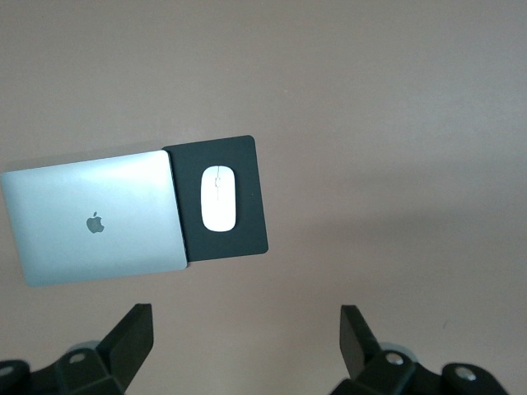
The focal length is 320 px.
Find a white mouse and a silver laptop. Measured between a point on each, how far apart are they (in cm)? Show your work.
White mouse: at (218, 188), depth ≈ 53.7 cm
Silver laptop: at (100, 218), depth ≈ 55.5 cm
Gap in the image plane ≈ 21.7 cm
Depth gap = 55.5 − 53.7 = 1.8 cm
Straight-line distance = √(gap in the image plane² + depth gap²) = √(21.7² + 1.8²) = 21.8 cm
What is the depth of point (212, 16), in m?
0.519
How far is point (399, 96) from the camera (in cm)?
52.9
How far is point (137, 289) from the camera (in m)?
0.583
